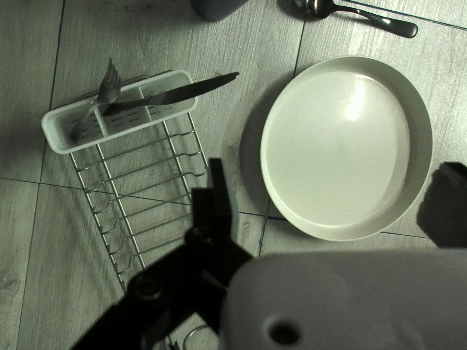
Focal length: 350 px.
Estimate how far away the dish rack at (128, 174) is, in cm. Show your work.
True span ≈ 16.9 cm
Edge pixels: (87, 201), (200, 144)
Span in the image = √((200 − 87)² + (201 − 144)²) = 127 px
Depth = focal length × true span ÷ span in the image = 350 × 16.9 ÷ 127 = 46.6 cm
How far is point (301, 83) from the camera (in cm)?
47.5
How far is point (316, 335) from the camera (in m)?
0.064
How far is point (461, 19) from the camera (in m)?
0.500
